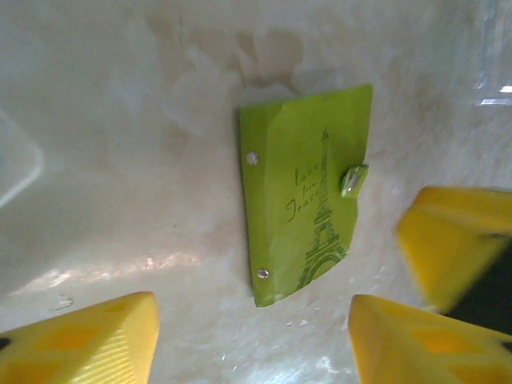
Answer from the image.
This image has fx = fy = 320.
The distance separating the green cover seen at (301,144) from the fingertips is 7.9cm.
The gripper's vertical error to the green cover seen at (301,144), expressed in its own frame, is 2.9cm up.
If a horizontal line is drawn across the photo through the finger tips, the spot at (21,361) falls below it.
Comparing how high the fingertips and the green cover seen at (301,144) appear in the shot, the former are lower.
